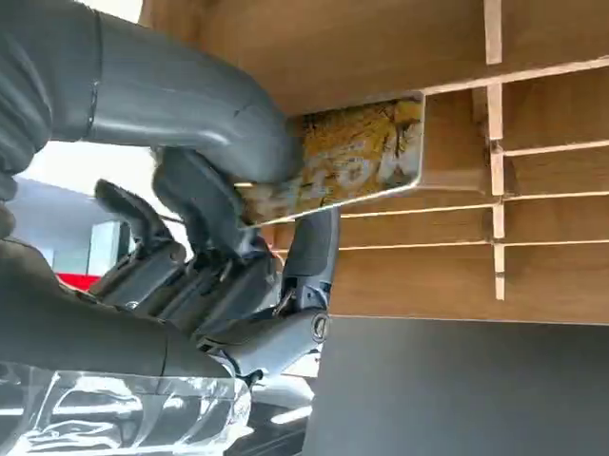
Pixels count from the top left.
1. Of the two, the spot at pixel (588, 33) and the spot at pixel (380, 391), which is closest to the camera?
the spot at pixel (588, 33)
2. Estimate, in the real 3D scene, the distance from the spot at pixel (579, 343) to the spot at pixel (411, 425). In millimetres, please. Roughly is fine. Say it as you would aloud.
one hundred six millimetres
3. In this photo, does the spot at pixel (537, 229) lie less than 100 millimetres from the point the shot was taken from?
no
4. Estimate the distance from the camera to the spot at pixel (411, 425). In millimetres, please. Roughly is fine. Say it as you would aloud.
two hundred fifty millimetres
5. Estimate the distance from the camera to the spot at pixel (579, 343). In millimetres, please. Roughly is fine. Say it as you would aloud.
two hundred twenty-seven millimetres
